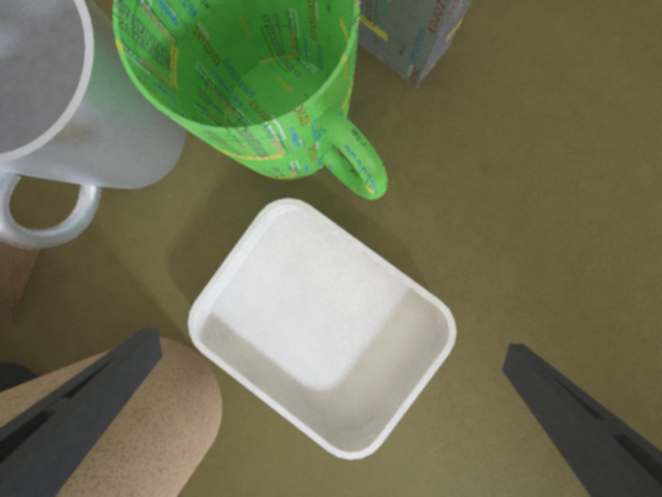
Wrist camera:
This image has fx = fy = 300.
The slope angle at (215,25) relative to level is 86°.
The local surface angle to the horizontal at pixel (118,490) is 90°.
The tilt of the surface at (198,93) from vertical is 4°.
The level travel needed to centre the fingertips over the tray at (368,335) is 1.8 cm.
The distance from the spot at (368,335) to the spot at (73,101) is 17.7 cm.
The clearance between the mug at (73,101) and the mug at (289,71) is 1.7 cm.
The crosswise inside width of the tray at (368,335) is 9.5 cm.
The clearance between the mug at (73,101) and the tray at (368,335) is 6.7 cm.
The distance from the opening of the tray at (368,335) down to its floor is 2.0 cm.
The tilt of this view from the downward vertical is 3°.
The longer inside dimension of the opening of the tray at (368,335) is 12.1 cm.
